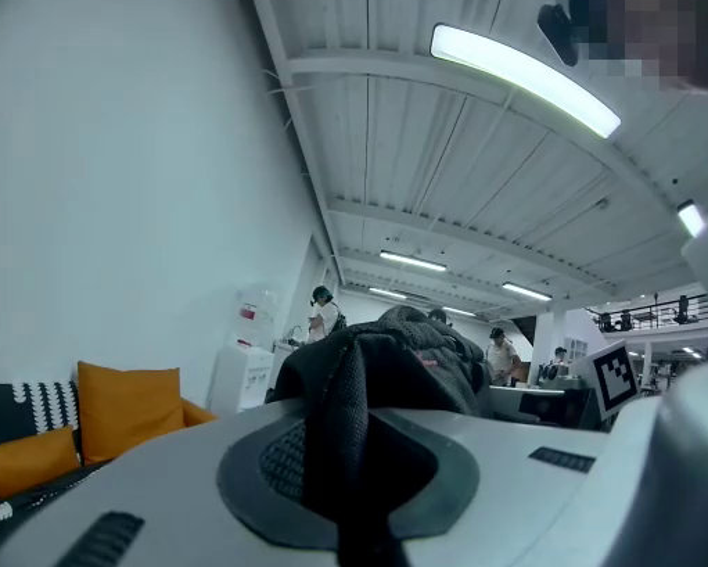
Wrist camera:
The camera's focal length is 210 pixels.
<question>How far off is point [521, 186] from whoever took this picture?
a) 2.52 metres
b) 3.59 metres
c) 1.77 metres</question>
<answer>c</answer>
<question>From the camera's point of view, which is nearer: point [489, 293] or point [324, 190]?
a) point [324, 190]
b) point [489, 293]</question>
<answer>a</answer>
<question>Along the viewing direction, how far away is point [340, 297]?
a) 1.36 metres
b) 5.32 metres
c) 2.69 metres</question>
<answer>b</answer>
